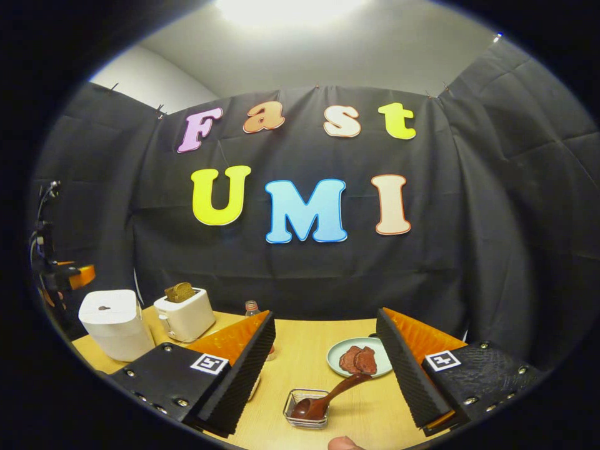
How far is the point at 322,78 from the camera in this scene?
71.35 inches

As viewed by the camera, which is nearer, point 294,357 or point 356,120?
point 294,357

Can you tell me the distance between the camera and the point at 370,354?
1.325 ft

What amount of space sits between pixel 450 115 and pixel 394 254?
1.016m

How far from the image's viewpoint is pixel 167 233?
36.42 inches

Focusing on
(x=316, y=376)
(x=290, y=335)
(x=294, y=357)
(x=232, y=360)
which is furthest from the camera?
(x=290, y=335)

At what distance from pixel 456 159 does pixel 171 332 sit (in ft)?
4.923

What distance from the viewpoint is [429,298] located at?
72.0 cm

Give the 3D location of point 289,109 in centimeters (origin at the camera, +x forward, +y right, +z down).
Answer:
(92.3, -7.7, -70.9)

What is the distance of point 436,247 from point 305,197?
25.44 inches

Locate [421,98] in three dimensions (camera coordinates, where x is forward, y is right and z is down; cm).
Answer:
(85.9, 74.3, -94.7)

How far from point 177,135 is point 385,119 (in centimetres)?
124.0

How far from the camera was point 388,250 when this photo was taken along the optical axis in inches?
31.09

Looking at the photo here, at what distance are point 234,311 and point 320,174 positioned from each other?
2.752 ft

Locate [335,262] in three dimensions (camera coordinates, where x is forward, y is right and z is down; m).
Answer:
(0.818, 0.146, 0.177)

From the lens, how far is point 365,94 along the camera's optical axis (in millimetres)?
906

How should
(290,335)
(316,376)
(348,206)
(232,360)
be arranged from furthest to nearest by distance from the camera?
(348,206)
(290,335)
(316,376)
(232,360)

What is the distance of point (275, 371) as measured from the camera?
1.285 feet

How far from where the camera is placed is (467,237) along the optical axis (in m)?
0.654

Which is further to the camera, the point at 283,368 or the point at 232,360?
the point at 283,368

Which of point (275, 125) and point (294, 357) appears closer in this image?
point (294, 357)

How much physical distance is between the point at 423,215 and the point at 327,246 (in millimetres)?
467

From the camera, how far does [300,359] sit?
1.474 ft
